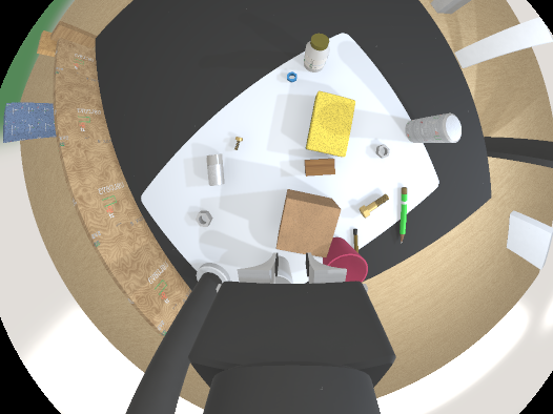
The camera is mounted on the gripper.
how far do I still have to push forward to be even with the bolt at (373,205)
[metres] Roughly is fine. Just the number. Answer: 0.24
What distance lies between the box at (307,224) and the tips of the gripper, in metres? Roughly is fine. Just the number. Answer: 0.18
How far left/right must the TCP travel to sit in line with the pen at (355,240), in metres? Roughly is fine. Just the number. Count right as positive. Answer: 0.14
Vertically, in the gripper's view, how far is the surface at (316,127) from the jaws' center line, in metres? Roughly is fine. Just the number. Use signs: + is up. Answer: 0.13
